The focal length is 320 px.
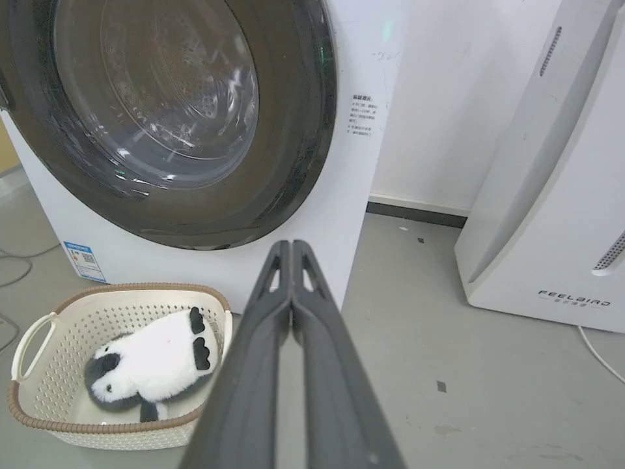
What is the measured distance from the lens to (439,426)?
57.3 cm

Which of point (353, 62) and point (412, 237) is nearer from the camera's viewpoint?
point (353, 62)

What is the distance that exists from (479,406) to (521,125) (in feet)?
1.77

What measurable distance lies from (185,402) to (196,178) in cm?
37.4

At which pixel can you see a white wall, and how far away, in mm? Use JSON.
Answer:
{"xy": [443, 98], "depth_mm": 835}

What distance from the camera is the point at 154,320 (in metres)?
0.59

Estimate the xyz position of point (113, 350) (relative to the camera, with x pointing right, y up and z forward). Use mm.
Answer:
(-333, -194, 506)

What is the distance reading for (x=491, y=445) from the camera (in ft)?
1.82

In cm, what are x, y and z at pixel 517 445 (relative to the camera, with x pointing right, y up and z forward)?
(35.0, -35.9, 56.1)

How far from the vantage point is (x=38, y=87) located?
41.4 centimetres

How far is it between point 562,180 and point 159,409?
2.494 ft

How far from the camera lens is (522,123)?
64.2 centimetres

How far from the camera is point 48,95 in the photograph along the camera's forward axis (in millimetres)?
424

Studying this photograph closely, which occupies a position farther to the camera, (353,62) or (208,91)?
(208,91)

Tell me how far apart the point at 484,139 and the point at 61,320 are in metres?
1.03

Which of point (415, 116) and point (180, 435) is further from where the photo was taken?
point (415, 116)

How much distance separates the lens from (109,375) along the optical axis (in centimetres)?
48.1

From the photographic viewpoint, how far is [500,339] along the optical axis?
2.412ft
